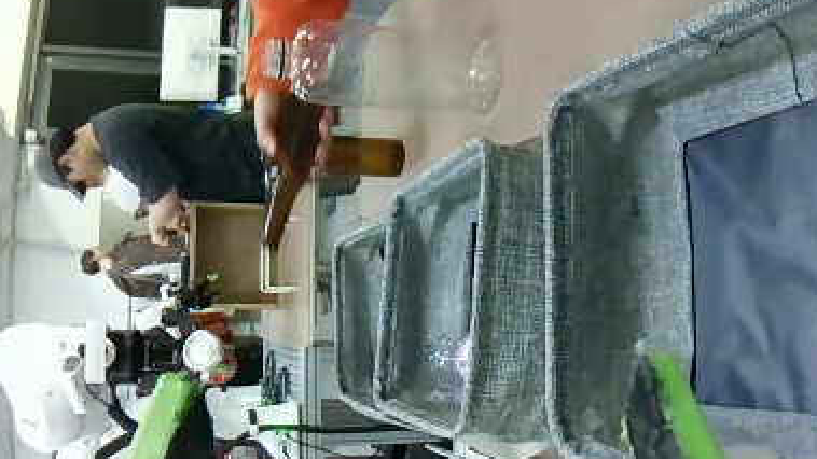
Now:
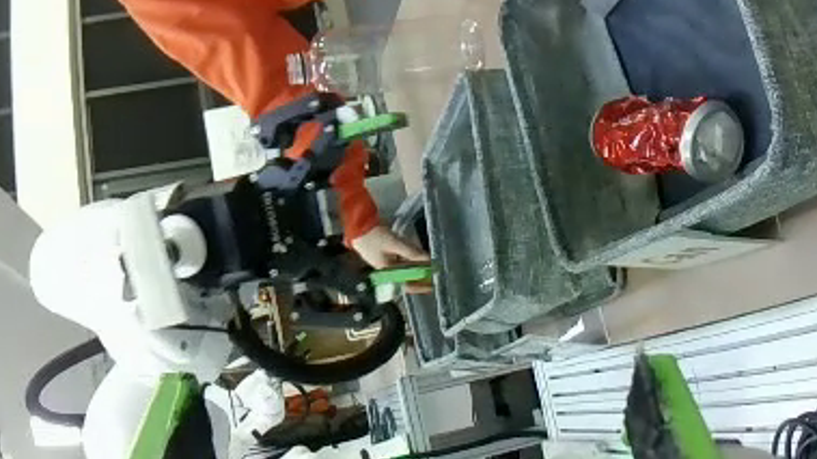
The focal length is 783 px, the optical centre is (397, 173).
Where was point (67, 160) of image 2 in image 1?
[18, 25]
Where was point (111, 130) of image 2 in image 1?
[69, 2]
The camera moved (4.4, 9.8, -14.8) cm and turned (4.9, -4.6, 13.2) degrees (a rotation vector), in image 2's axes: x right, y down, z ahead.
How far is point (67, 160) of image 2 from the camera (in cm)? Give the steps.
Match in image 1: (18, 25)
Lens distortion: too large to triangulate
Estimated depth: about 601.5 cm
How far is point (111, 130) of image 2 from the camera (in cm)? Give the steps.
Match in image 1: (69, 2)
Lens distortion: too large to triangulate
Estimated depth: about 630.2 cm
